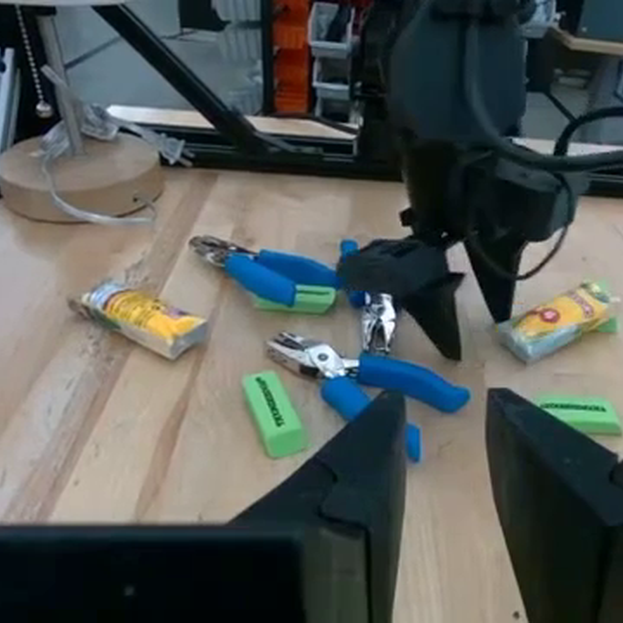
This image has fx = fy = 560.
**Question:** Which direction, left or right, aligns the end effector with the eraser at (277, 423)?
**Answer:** Left, as far as I can tell.

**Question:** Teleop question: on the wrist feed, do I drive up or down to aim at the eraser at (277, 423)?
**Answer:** Shift down.

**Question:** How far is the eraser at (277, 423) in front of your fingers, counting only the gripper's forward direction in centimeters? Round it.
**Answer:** The eraser at (277, 423): 18 cm.

